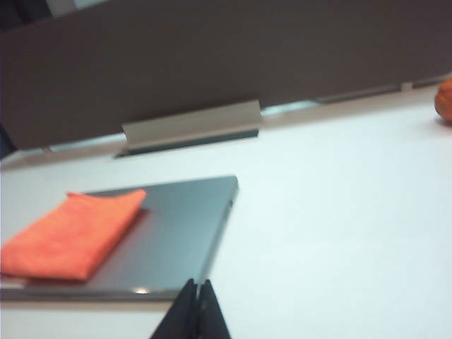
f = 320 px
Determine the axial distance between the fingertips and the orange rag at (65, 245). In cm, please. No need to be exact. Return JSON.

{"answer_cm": 23}

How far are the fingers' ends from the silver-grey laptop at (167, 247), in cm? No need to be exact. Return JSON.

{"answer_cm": 30}

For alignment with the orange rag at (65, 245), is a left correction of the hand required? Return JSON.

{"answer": true}

